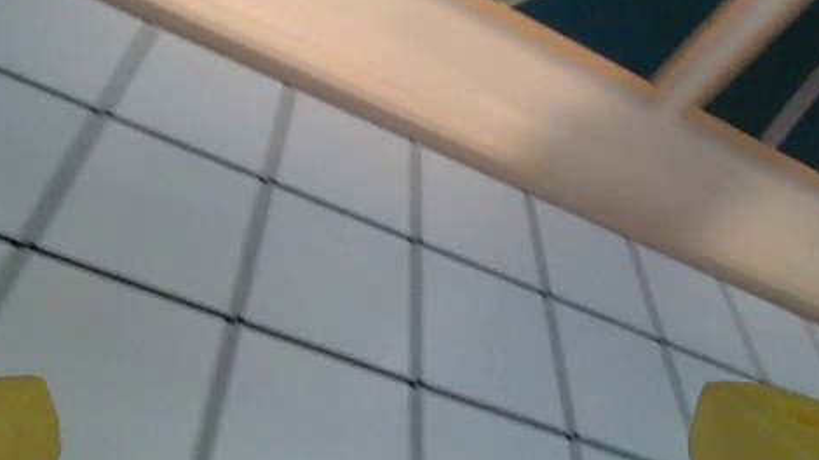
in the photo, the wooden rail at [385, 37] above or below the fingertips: above
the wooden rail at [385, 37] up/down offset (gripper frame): 64 millimetres down
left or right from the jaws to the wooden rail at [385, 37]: right
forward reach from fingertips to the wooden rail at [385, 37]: 402 millimetres
